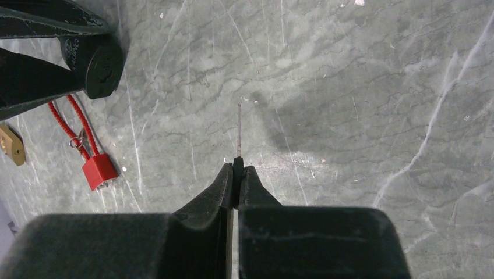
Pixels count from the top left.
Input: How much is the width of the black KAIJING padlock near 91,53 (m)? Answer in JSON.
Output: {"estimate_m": 0.043}
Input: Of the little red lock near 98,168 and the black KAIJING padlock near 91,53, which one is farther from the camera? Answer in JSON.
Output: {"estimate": "little red lock"}
